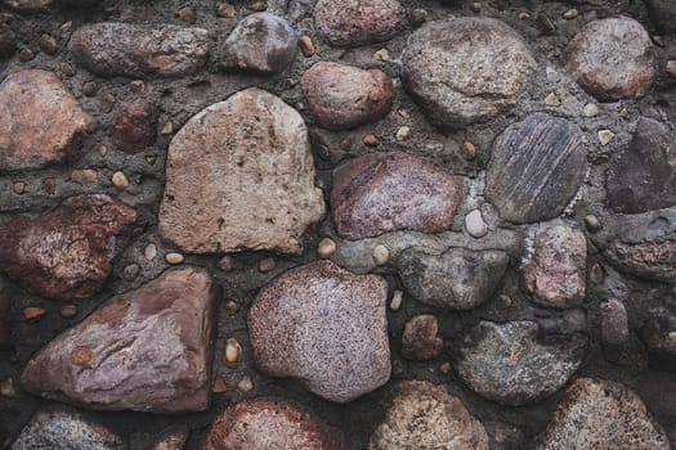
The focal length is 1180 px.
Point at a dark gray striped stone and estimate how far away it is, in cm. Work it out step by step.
Pixel: (536, 169)
Endpoints: (505, 219), (565, 120)
Apparent size = sqrt((565 - 505)**2 + (219 - 120)**2) = 116 px
Actual size ~ 20.6 cm
Depth = focal length * actual size / apparent size = 1180 * 20.6 / 116 = 209.6 cm
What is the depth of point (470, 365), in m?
2.074
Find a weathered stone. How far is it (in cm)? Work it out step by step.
Pixel: (137, 351)
Endpoints: (28, 390), (211, 320)
Apparent size = sqrt((211 - 28)**2 + (390 - 320)**2) = 196 px
Actual size ~ 33.9 cm
Depth = focal length * actual size / apparent size = 1180 * 33.9 / 196 = 204.1 cm
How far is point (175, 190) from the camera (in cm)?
210.4
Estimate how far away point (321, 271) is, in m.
2.092
